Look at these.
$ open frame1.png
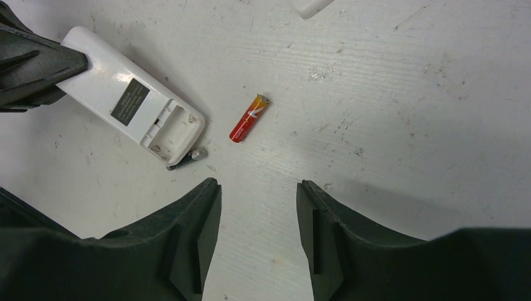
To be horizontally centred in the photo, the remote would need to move right.
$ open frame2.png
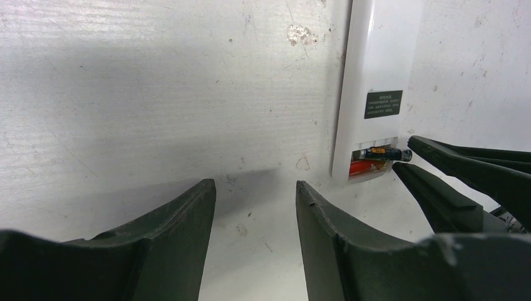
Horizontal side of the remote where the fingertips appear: left
